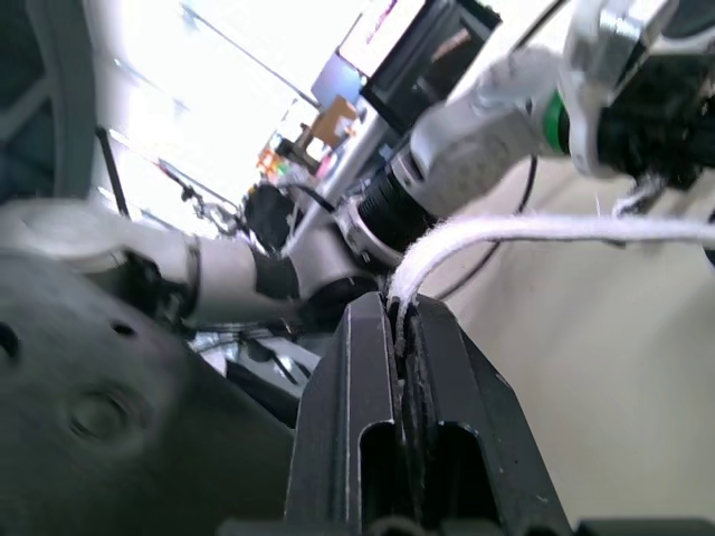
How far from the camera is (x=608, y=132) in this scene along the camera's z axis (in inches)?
8.12

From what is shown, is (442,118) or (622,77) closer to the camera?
(622,77)

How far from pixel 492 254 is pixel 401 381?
307mm

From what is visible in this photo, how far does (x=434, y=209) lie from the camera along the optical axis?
0.977 feet

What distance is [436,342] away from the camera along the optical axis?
0.235 ft

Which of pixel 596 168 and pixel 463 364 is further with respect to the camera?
pixel 596 168

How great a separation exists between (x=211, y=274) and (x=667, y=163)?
25.9 centimetres

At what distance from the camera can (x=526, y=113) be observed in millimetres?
247

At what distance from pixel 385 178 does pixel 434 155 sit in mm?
43

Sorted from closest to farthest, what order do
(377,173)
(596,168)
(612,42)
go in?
1. (612,42)
2. (596,168)
3. (377,173)

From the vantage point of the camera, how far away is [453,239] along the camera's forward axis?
8.2cm

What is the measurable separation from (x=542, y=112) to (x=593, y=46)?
7.6 centimetres

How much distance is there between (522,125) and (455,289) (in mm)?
162

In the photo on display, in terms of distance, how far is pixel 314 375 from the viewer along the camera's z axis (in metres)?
0.072

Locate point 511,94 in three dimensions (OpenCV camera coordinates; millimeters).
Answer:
(88, -103, 250)

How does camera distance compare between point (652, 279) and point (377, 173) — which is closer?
point (652, 279)

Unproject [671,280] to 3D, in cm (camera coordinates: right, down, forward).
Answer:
(15.9, 0.4, 21.9)

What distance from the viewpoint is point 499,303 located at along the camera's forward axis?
0.325 meters

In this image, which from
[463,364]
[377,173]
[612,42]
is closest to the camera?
[463,364]

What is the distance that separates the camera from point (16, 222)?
0.237m

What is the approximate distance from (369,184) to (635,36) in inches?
7.51

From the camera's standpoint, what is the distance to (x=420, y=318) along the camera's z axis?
77mm

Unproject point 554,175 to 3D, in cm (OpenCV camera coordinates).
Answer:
(15.5, -7.6, 34.4)
